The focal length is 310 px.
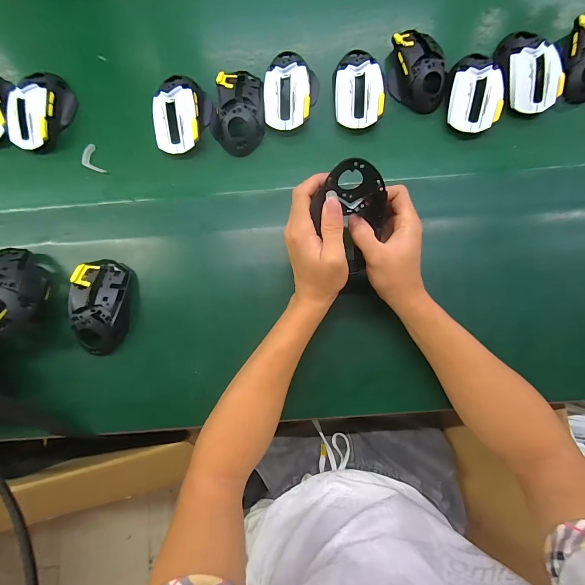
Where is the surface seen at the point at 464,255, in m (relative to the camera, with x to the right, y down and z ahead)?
(0.225, -0.048, 0.411)

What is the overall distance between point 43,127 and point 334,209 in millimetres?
417

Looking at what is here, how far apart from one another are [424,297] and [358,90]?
28.9 centimetres

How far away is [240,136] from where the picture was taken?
0.421 meters

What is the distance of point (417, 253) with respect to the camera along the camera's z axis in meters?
0.331

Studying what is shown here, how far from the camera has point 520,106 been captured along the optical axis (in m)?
0.419

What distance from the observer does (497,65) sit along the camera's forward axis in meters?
0.407

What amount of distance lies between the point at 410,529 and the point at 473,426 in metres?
0.152

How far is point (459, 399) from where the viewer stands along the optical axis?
1.164ft

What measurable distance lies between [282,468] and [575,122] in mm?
650

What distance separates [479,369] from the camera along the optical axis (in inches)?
13.18

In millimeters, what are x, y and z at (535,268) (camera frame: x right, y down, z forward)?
(321, -32, 414)

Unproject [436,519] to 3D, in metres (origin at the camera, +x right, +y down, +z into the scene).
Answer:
(0.180, 0.285, 0.393)

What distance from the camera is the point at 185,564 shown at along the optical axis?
0.263 m

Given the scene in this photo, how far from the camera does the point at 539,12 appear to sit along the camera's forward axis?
620mm

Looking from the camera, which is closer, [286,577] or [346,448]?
[286,577]

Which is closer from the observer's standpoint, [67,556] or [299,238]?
[299,238]

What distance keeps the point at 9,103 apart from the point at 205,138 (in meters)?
0.260

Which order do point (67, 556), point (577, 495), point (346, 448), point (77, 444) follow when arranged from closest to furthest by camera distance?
point (577, 495) < point (346, 448) < point (77, 444) < point (67, 556)

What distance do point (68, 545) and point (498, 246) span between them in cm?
136.4

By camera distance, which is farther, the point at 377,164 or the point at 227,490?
the point at 377,164

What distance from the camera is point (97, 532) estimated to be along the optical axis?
3.145 feet

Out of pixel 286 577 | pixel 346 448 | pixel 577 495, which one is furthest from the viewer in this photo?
pixel 346 448
